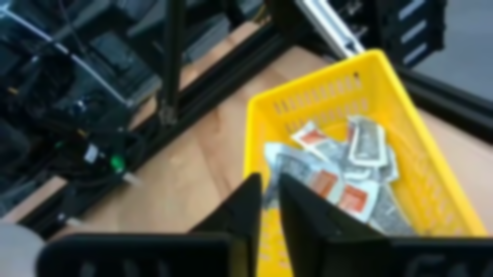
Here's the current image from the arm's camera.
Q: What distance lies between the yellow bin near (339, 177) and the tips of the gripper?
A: Right now, the yellow bin near (339, 177) is 93 mm from the gripper tips.
